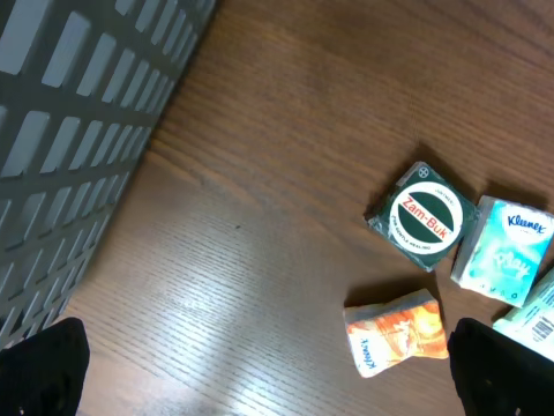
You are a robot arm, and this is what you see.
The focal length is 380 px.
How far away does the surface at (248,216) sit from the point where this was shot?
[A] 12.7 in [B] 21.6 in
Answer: [A]
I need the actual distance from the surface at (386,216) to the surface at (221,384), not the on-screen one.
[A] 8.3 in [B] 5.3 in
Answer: [A]
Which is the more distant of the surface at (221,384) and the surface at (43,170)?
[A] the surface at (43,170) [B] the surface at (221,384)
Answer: [B]
